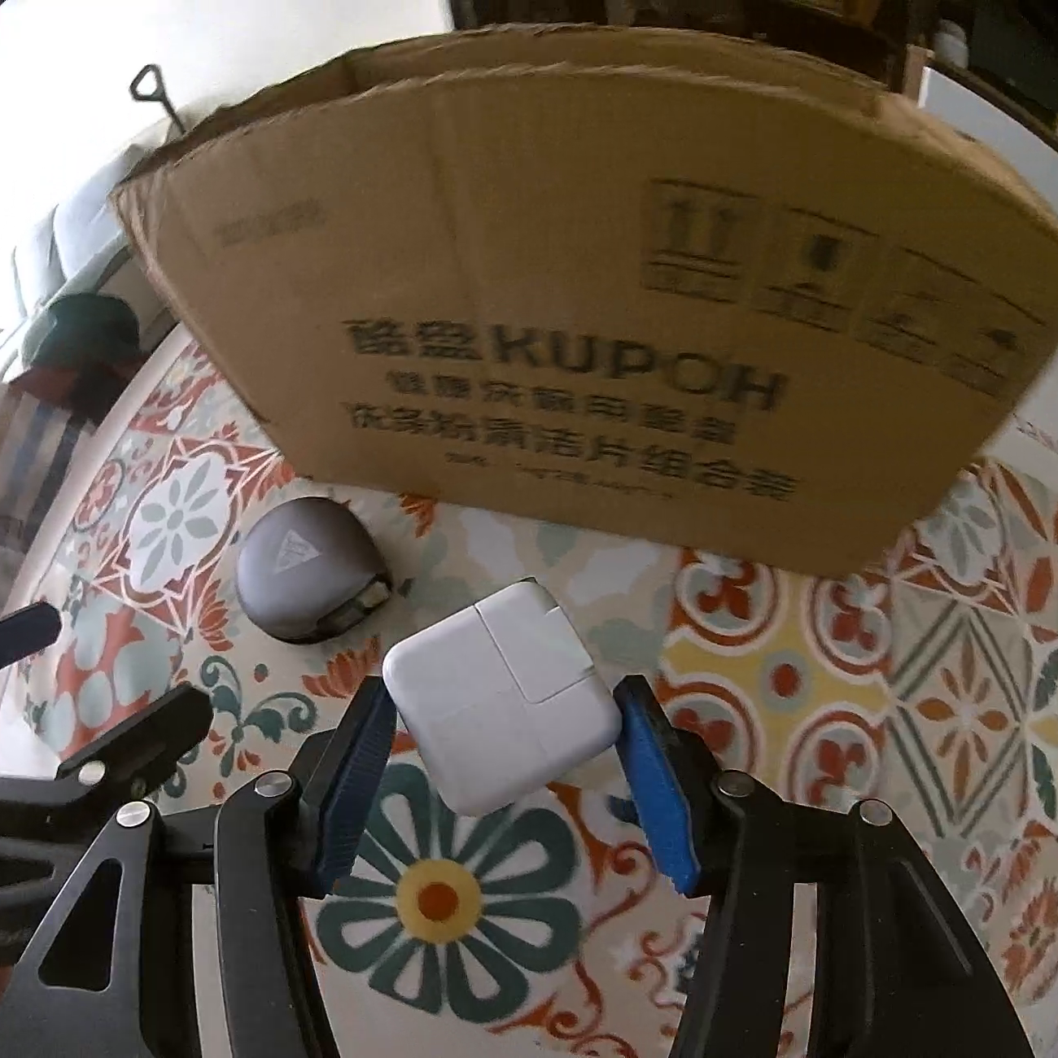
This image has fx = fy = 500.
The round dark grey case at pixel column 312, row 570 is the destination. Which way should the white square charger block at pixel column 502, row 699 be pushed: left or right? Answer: Left
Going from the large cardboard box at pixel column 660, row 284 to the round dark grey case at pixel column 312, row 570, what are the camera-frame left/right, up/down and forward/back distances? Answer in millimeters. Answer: Left by 91 millimetres / down by 54 millimetres / forward by 75 millimetres
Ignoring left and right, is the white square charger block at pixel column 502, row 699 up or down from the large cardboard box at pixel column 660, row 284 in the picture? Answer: Down
